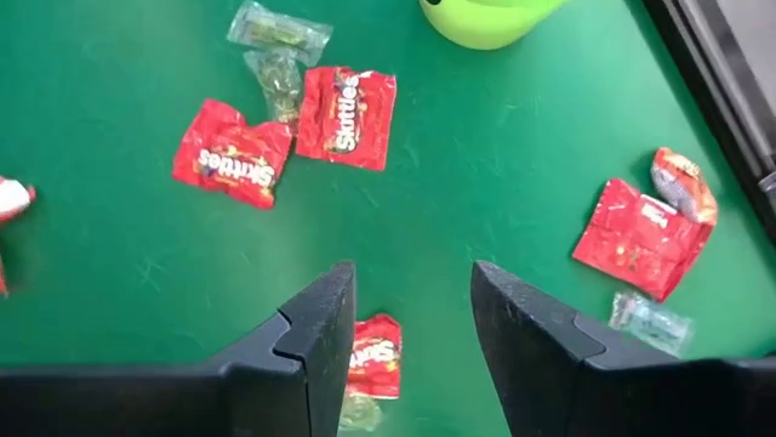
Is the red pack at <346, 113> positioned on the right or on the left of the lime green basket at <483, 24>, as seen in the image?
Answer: left
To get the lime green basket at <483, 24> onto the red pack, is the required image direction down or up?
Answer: down
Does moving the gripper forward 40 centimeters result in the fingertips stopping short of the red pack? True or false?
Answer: false
